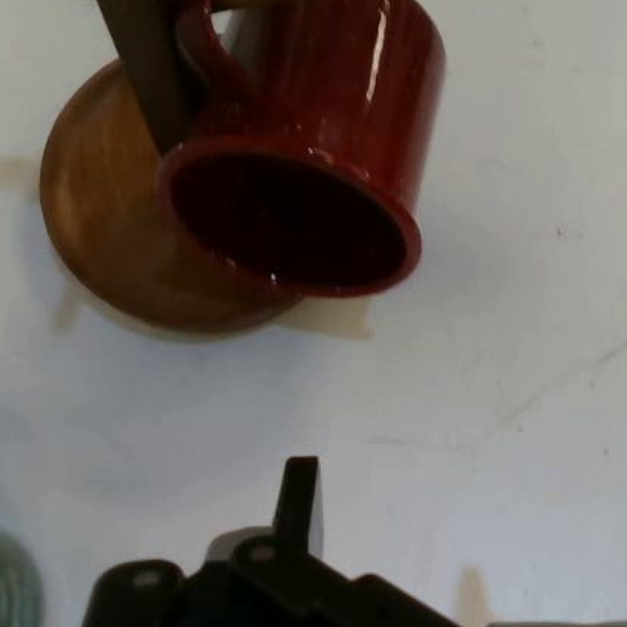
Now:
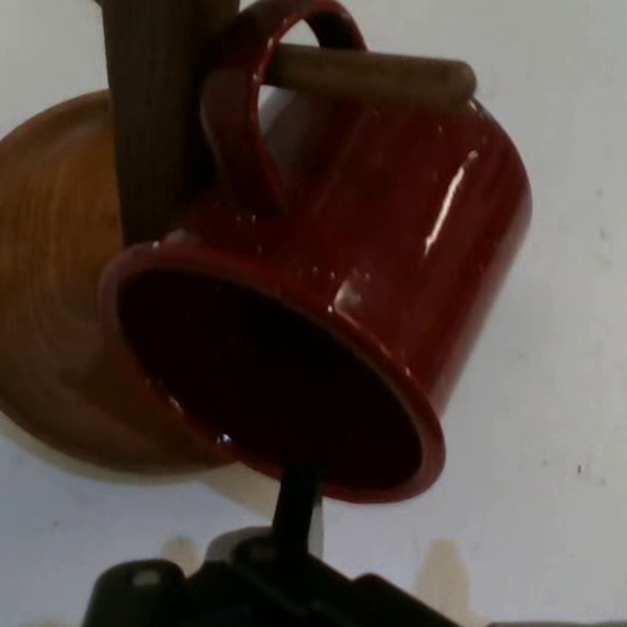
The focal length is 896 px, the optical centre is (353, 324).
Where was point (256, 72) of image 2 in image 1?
[205, 6]
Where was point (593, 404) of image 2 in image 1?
[559, 179]
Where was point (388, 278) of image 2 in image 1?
[340, 119]
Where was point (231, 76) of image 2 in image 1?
[189, 14]
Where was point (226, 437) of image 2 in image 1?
[273, 276]
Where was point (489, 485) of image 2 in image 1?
[491, 263]
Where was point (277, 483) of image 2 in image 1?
[332, 308]
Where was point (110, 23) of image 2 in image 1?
[104, 8]
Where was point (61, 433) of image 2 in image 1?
[168, 315]
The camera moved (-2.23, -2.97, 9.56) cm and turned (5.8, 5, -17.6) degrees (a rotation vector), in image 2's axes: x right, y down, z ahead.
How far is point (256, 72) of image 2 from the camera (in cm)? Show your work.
In image 1: (205, 6)
Lens distortion: small
With the camera's turn undone = (205, 6) rotated by (-5.8, -5, 17.6) degrees = (219, 59)
Shift in x = 219 - 256 = -37 px
Pixels from centre = 219 - 353 = -134 px
Depth = (focal length · move right - pixels from centre · move ahead) / shift = (896 · (-2.23) - (-134) · 9.56) / (-37) = (-1998.08 - (-1281.04)) / (-37) = -717.04 / (-37) = 19.4 cm
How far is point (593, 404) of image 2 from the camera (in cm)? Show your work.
In image 1: (559, 179)
Lens distortion: small
With the camera's turn undone = (559, 179) rotated by (-5.8, -5, 17.6) degrees = (497, 327)
Shift in x = 497 - 593 = -96 px
Pixels from centre = 497 - 353 = 144 px
Depth = (focal length · move right - pixels from centre · move ahead) / shift = (896 · (-2.23) - 144 · 9.56) / (-96) = (-1998.08 - 1376.64) / (-96) = -3374.72 / (-96) = 35.2 cm
